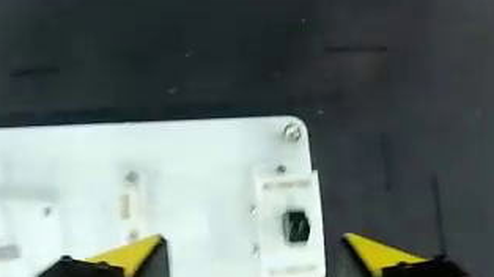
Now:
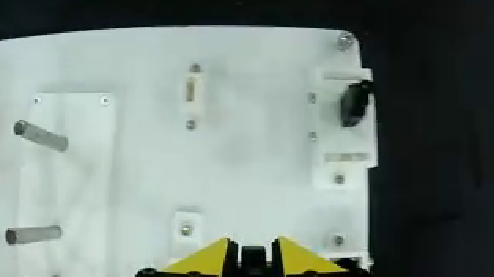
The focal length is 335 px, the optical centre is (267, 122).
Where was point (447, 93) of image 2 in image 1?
[409, 171]
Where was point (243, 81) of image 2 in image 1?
[183, 185]
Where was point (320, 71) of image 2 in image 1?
[259, 181]
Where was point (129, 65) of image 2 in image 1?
[68, 169]
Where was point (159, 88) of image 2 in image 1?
[100, 196]
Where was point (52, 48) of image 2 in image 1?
out of view
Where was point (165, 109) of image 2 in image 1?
[108, 218]
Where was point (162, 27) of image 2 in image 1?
[97, 125]
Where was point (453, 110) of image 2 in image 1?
[415, 189]
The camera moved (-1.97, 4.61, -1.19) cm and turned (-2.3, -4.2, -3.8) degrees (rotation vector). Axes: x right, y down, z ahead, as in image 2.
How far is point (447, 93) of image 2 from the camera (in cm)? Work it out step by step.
Match in image 1: (409, 171)
Lens distortion: too large to triangulate
Estimated depth: about 19.0 cm
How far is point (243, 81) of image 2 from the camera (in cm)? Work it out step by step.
Match in image 1: (183, 185)
Lens distortion: small
Without the rotation = (183, 185) rotated by (2.3, 4.2, 3.8) degrees = (206, 166)
Disparity in y = 166 - 81 = 85 px
Pixels from centre = 166 - 122 = 44 px
Depth = (focal length * move down - pixels from centre * move ahead) / disparity = (335 * 4.61 - 44 * (-1.19)) / 85 = (1544.35 - (-52.36)) / 85 = 1596.71 / 85 = 18.8 cm
